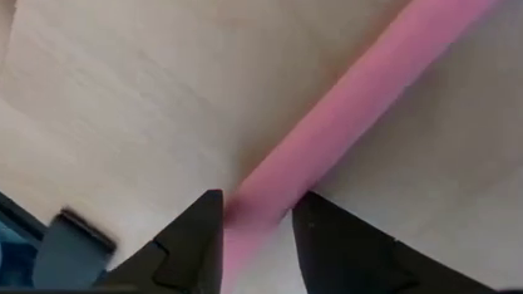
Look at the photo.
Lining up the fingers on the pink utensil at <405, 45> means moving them 2.3 cm right and 4.5 cm up.
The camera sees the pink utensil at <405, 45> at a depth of 7.2 cm.
